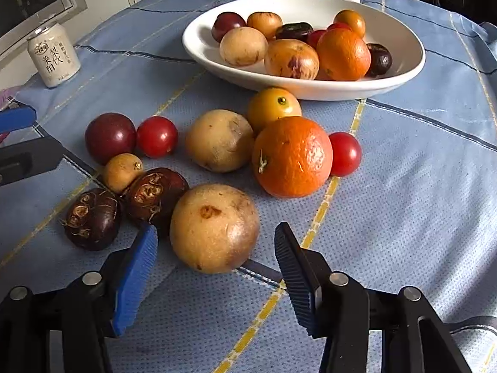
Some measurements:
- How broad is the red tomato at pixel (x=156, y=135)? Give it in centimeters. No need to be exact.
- Roughly 3cm.
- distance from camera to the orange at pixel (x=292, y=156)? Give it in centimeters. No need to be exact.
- I'd estimate 13cm.
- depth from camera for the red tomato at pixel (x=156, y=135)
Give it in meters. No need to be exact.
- It's 0.18m away.
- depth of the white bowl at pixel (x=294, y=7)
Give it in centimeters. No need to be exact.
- I'd estimate 32cm.
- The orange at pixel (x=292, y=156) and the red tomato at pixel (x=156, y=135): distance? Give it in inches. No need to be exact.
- The distance is about 4in.
